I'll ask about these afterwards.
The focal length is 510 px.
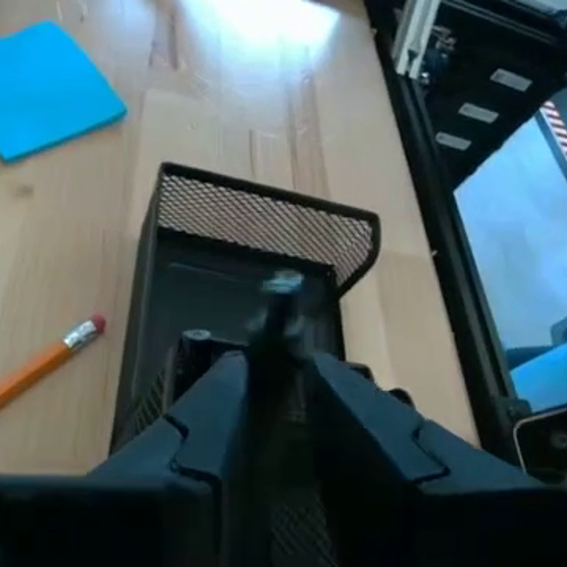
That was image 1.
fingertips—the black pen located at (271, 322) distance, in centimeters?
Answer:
approximately 1.5 centimeters
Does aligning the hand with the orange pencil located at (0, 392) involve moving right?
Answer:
nope
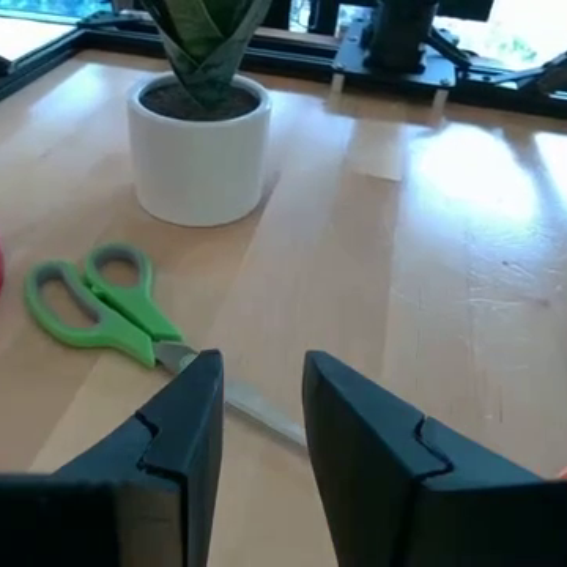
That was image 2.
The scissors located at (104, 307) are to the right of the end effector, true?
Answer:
nope
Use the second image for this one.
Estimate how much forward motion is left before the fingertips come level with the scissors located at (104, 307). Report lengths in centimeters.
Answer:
approximately 16.3 centimeters
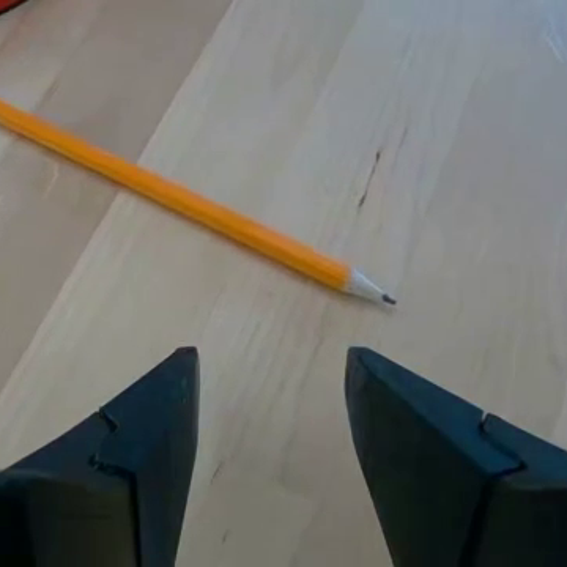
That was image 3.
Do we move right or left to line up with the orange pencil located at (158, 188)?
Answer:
left
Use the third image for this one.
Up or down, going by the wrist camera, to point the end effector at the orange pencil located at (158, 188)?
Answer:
up
